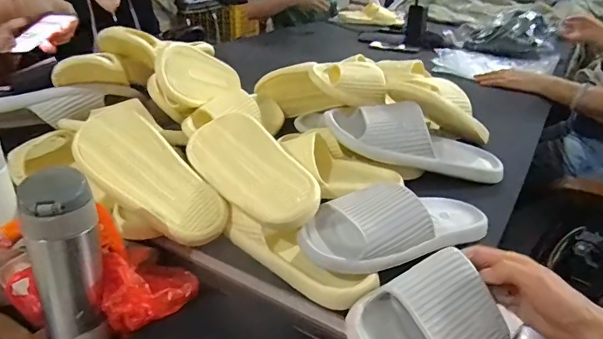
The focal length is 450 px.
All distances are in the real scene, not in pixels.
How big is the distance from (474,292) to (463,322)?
32 mm

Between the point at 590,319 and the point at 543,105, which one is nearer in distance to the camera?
the point at 590,319

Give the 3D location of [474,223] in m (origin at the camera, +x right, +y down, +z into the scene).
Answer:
(0.221, 0.068, 0.574)

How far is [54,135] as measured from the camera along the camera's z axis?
2.183 ft

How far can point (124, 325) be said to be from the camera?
48.3cm

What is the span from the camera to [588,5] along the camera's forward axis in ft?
6.457

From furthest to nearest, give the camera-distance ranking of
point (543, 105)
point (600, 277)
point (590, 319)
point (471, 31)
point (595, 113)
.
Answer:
point (471, 31) > point (595, 113) > point (543, 105) > point (600, 277) > point (590, 319)

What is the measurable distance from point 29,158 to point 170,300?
1.125 ft

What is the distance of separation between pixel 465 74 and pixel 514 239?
0.482 meters

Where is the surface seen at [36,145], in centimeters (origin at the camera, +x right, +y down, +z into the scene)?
(-38.3, -3.5, 65.1)

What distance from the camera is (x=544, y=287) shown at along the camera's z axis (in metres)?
0.403

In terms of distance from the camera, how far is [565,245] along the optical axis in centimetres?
94.3

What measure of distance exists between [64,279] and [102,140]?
0.204 meters

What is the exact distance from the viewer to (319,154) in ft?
2.233

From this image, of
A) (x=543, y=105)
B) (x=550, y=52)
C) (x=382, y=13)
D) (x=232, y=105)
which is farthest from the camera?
(x=382, y=13)

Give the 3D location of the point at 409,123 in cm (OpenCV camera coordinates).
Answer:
(15.9, -6.8, 66.7)

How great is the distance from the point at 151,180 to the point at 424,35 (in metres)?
1.399

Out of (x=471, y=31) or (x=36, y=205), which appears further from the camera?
(x=471, y=31)

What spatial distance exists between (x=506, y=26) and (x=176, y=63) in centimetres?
125.5

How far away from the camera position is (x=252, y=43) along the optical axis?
5.885 ft

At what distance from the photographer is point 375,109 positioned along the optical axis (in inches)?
27.29

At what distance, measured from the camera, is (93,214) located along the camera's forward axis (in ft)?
1.473
